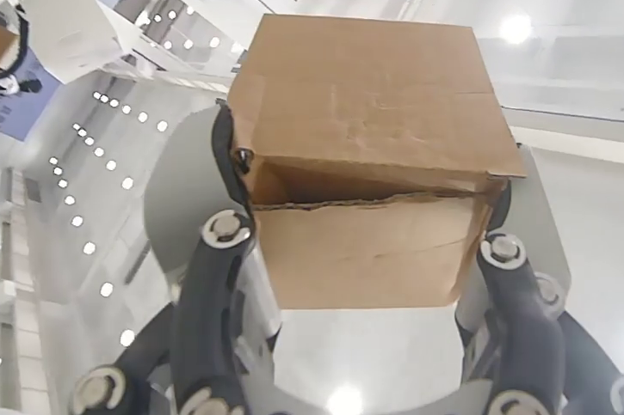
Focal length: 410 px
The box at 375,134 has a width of 7.0 cm.
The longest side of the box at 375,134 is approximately 10.5 cm.
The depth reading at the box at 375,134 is 10.9 cm.
